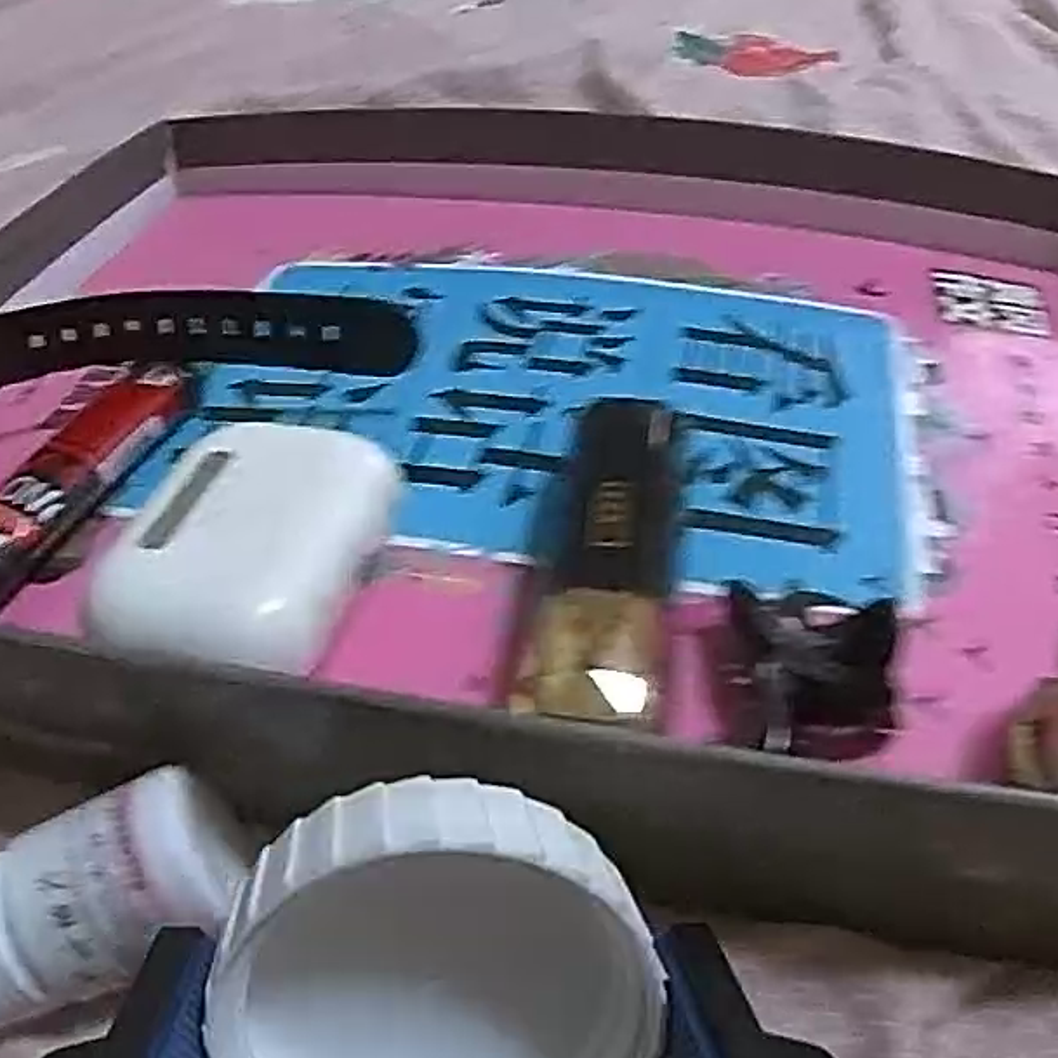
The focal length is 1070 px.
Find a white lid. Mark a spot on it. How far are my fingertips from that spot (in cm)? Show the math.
Where the fingertips would meet: at (447, 971), depth ≈ 12.9 cm
White lid: at (435, 985), depth ≈ 10.6 cm
Forward = object depth - fingertip depth = 10.6 - 12.9 = -2.3 cm
Right of the fingertips ≈ -0.1 cm
Down from the fingertips ≈ -0.5 cm
Distance = √(forward² + right² + down²) = √((-2.3)² + (-0.1)² + (-0.5)²) = 2.4 cm
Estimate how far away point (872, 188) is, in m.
0.266
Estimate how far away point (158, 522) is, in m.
0.174
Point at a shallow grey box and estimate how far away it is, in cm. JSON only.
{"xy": [714, 829], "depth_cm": 13.0}
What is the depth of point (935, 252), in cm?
26.7
